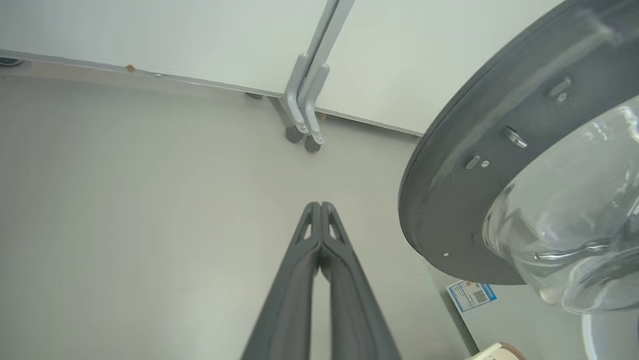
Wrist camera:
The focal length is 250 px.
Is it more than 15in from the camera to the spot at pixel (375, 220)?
yep

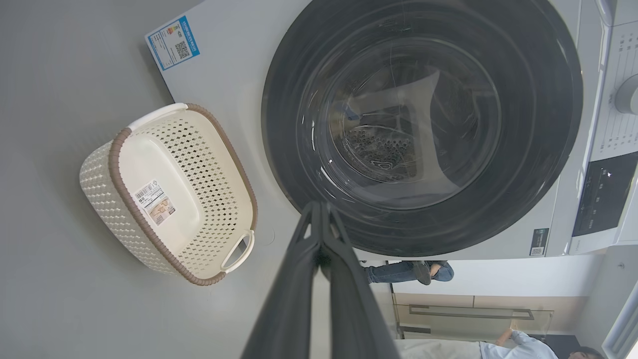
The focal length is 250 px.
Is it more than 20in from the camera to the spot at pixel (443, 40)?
nope

